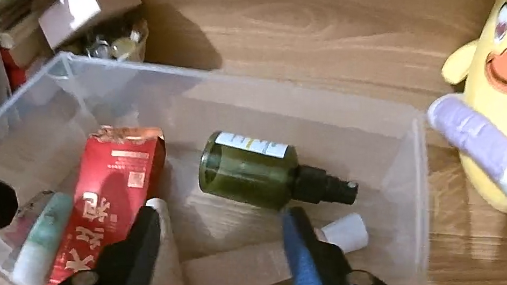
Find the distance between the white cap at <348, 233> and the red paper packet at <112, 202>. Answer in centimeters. Just about 14.5 cm.
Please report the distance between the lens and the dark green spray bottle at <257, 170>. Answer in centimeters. 18.6 cm, roughly.
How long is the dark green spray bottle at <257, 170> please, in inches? It's about 3.8 in long.
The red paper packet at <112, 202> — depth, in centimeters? 20.4 cm from the camera.
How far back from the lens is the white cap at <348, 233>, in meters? It's 0.169 m away.
